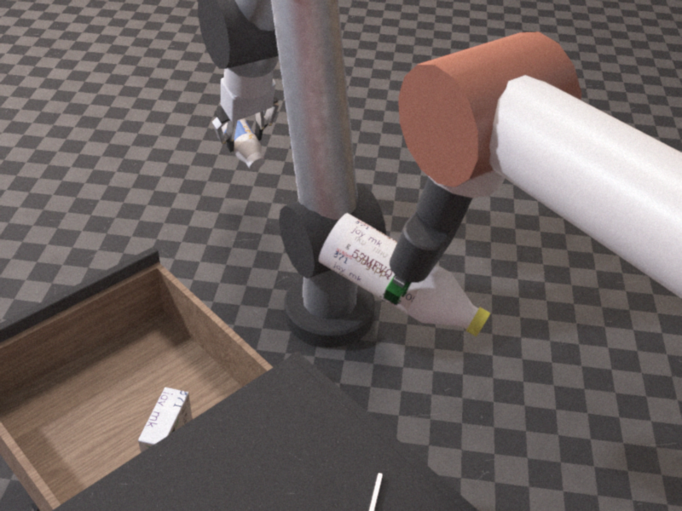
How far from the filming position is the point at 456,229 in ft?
2.733

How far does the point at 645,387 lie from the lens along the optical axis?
1.185m

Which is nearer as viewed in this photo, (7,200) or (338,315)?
(338,315)

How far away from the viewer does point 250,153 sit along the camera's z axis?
1.339 m

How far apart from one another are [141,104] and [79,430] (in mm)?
942

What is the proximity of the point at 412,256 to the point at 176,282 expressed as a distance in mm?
363

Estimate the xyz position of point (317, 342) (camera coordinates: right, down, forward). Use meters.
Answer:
(-0.035, 0.131, 1.212)

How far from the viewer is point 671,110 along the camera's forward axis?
5.805ft

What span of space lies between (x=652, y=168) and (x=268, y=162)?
1.093 metres

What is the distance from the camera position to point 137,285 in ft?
3.377

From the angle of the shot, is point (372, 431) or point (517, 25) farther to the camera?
point (517, 25)

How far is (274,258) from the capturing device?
1366 millimetres

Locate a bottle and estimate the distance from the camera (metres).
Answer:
[374,272], 0.858 metres

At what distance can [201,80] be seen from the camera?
1.797 meters

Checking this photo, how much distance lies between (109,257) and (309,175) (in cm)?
45.9

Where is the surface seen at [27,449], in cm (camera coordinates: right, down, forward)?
(-35.7, 22.1, 92.1)

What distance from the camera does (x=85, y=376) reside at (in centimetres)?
100.1

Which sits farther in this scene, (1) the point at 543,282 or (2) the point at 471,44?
(2) the point at 471,44
